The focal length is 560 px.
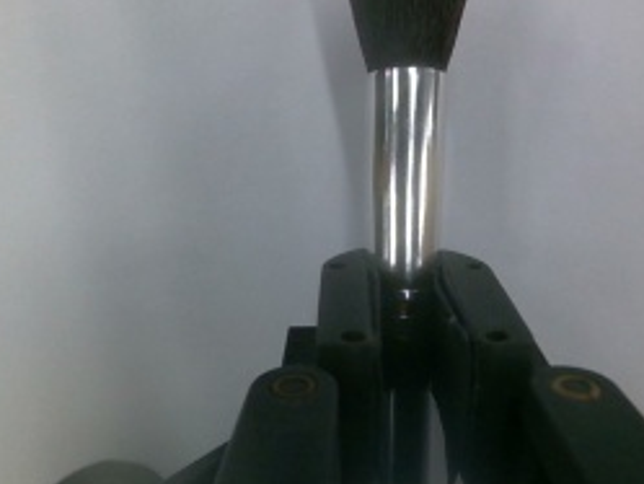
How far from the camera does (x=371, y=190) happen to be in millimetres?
89

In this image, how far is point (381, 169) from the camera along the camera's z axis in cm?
8.6

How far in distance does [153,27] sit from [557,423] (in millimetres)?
119

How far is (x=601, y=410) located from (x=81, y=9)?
0.442 ft

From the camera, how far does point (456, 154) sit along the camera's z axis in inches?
4.90

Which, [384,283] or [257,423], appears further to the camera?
[384,283]

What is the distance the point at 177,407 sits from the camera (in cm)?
13.2

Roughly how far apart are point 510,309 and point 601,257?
0.056m

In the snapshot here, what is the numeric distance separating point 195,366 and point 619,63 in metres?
0.117

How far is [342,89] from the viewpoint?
0.127 metres

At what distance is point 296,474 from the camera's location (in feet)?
0.172

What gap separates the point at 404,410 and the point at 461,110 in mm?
69

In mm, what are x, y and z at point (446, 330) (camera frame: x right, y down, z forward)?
(18, 13, 80)

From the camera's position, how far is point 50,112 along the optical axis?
0.443ft

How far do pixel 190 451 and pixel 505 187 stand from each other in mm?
95

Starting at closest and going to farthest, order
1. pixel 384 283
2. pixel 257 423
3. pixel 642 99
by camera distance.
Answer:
pixel 257 423 < pixel 384 283 < pixel 642 99

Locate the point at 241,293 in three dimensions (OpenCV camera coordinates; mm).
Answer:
(-18, 12, 130)

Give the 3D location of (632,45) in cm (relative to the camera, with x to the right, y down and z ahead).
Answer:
(6.8, -4.3, 12.0)

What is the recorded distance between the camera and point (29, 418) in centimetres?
13.6

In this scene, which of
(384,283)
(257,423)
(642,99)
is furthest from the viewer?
(642,99)

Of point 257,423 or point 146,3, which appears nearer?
point 257,423

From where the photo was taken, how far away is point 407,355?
89 millimetres
